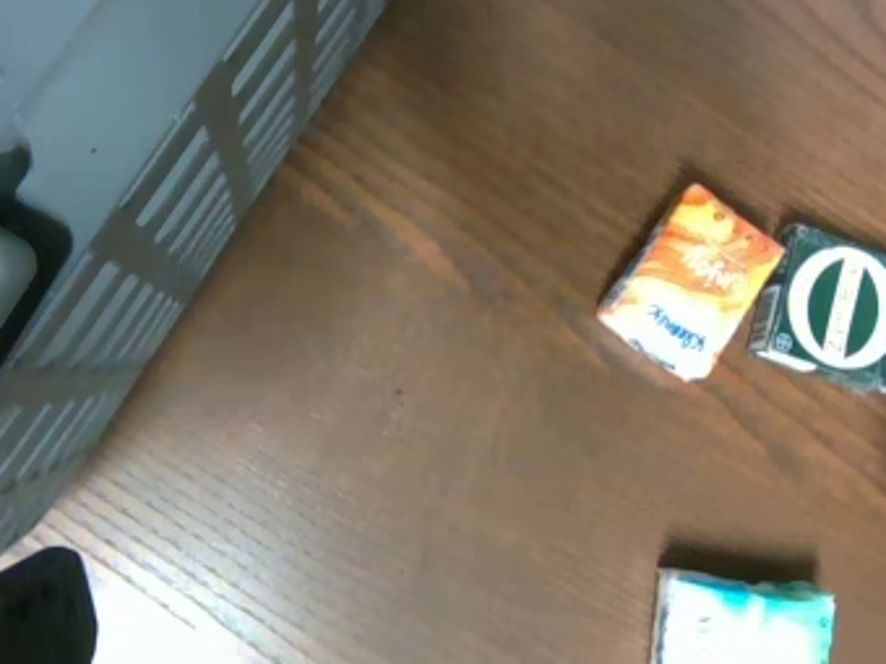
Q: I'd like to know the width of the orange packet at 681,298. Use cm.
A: 5.3 cm or so.
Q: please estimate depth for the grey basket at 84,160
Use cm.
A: The grey basket at 84,160 sits about 17.1 cm away.
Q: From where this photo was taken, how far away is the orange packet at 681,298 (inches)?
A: Looks like 14.5 in.
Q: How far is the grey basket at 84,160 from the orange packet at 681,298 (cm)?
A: roughly 25.9 cm
